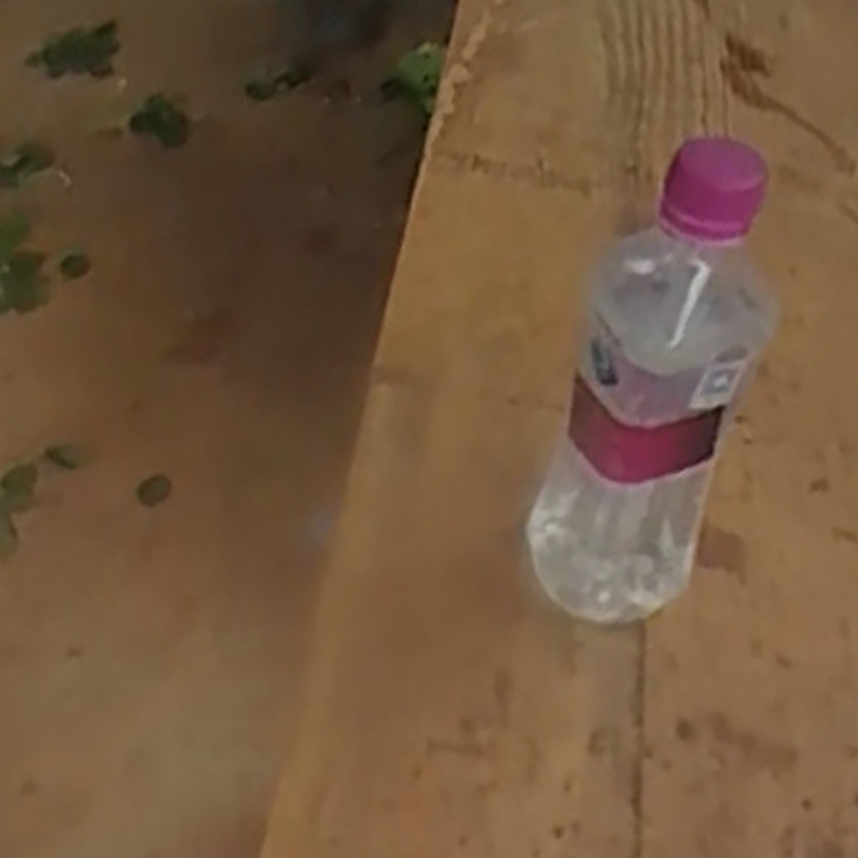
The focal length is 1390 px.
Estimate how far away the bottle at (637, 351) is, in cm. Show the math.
Opposite edges: (739, 142), (575, 617)
Real size ≈ 18.2 cm
Size in pixels = √((739 − 575)² + (617 − 142)²) = 503 px
Depth = focal length × real size ÷ size in pixels = 1390 × 18.2 ÷ 503 = 50.3 cm
